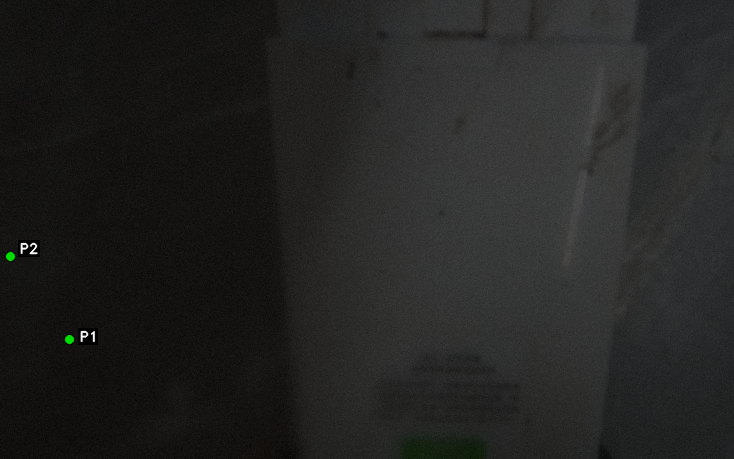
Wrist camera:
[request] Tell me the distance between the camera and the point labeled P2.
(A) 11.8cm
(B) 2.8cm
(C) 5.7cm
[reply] (A)
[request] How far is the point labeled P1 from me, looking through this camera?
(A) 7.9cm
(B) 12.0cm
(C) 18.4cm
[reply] (B)
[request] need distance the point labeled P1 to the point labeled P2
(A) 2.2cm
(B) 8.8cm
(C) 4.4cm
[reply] (A)
